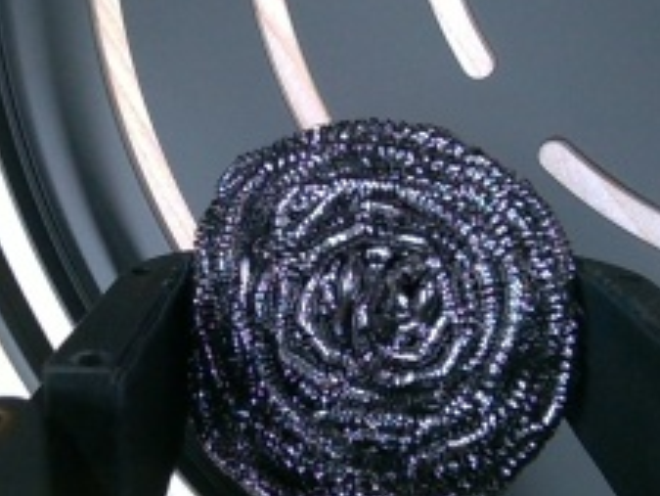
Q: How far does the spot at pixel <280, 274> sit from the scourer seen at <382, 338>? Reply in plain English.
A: Measured in 3D, the distance from the scourer seen at <382, 338> to the spot at pixel <280, 274> is 0.6 in.
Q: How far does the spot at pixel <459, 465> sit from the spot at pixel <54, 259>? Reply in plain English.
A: Measured in 3D, the distance from the spot at pixel <54, 259> to the spot at pixel <459, 465> is 4.6 in.
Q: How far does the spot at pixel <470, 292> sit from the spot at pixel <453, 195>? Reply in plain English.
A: Measured in 3D, the distance from the spot at pixel <453, 195> to the spot at pixel <470, 292> is 0.5 in.
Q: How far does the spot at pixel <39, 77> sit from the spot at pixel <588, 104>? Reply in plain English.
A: Measured in 3D, the distance from the spot at pixel <588, 104> to the spot at pixel <39, 77> is 5.2 in.
